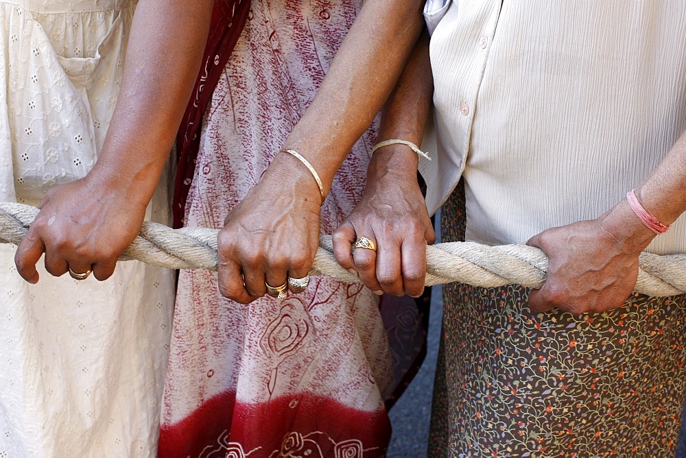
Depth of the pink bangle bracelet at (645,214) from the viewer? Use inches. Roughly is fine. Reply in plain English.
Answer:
In camera coordinates, the pink bangle bracelet at (645,214) has a depth of 37 inches.
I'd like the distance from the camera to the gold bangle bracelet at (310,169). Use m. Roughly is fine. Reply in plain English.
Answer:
From where the picture was taken, the gold bangle bracelet at (310,169) is about 1.01 meters away.
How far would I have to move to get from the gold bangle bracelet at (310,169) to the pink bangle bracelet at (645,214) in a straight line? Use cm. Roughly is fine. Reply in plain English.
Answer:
Measured point to point, the gold bangle bracelet at (310,169) and the pink bangle bracelet at (645,214) are 30 centimeters apart.
